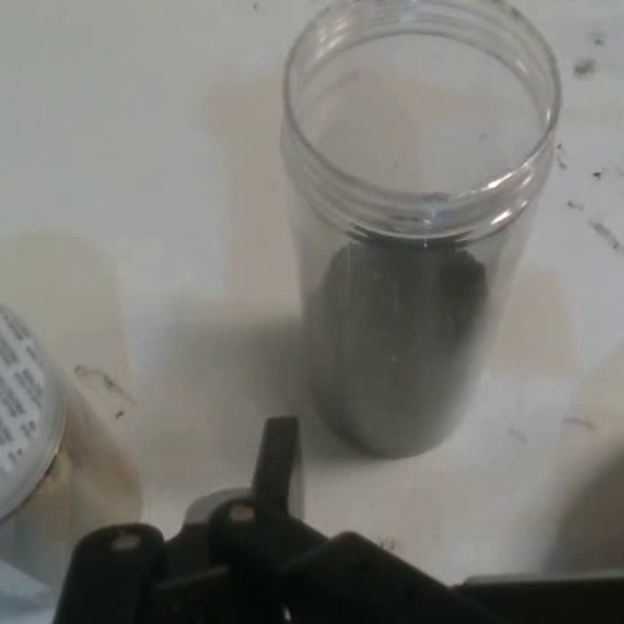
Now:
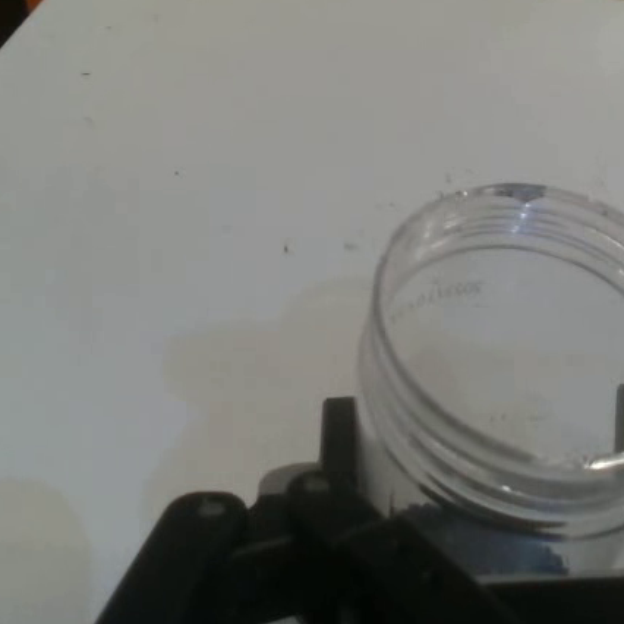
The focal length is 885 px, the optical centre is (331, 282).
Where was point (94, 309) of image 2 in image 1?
[87, 81]
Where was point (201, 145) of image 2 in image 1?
out of view
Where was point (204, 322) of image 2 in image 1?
[186, 85]
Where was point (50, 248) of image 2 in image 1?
[39, 26]
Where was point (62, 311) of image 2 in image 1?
[59, 85]
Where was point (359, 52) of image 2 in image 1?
out of view
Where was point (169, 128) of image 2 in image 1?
out of view
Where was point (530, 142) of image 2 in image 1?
out of view
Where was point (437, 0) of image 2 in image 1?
out of view
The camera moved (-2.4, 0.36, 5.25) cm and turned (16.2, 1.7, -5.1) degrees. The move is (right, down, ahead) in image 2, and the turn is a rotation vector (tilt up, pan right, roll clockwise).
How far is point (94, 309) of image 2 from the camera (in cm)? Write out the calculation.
Match in image 1: (87, 81)
Lens distortion: small
Without the rotation = (87, 81) rotated by (-16.2, -1.7, 5.1) degrees = (73, 312)
Parallax in x = 73 - 94 = -21 px
Pixels from centre = 73 - 331 = -258 px
Depth = (focal length * move right - pixels from centre * move ahead) / parallax = (885 * (-2.4) - (-258) * 5.25) / (-21) = (-2124 - (-1354.5)) / (-21) = -769.5 / (-21) = 36.6 cm
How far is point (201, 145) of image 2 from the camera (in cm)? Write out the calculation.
Match in image 1: out of view, so can't triangulate
Depth by eye: about 44.9 cm
